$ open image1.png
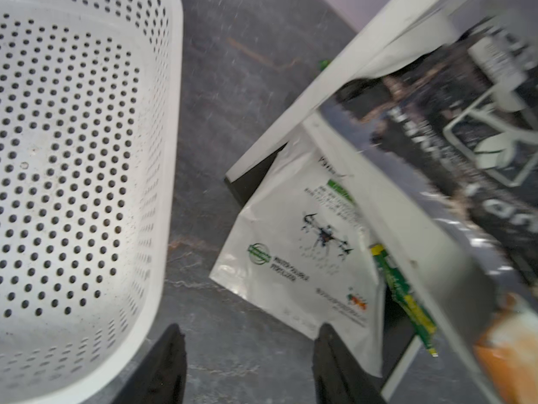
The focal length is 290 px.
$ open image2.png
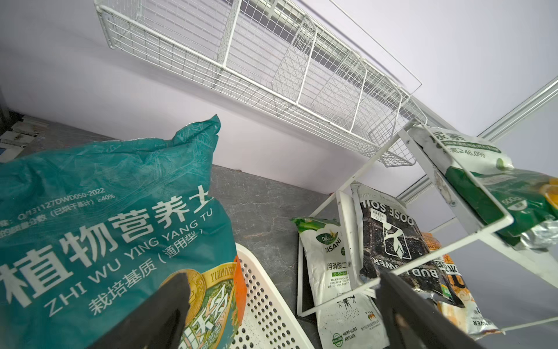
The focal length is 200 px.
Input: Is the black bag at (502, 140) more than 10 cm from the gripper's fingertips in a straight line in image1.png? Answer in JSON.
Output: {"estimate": true}
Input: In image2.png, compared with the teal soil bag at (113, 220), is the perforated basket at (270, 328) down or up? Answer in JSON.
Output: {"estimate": "down"}
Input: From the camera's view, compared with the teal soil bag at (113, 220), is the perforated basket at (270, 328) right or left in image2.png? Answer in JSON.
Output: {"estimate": "right"}
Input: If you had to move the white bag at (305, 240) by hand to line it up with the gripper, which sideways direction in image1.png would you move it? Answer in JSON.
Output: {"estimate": "left"}
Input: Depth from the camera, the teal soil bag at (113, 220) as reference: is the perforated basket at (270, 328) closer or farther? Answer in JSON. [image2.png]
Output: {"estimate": "farther"}
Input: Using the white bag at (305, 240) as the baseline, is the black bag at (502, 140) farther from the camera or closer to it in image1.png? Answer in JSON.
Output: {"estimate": "closer"}
